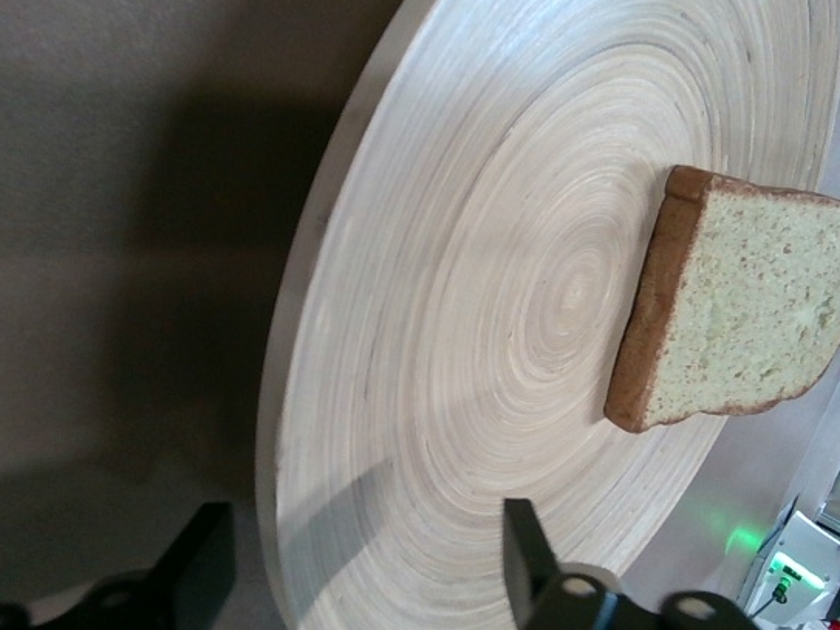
**Give a pixel on the bread, and its distance along the optical axis in inches.**
column 752, row 315, 10.7 inches

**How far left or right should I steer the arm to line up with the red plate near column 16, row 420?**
I can't spot any red plate.

**Locate the plate and estimate the distance from the camera (inches).**
column 478, row 305, 7.4 inches

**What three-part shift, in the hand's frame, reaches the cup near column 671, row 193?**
I don't see any cup in this image.

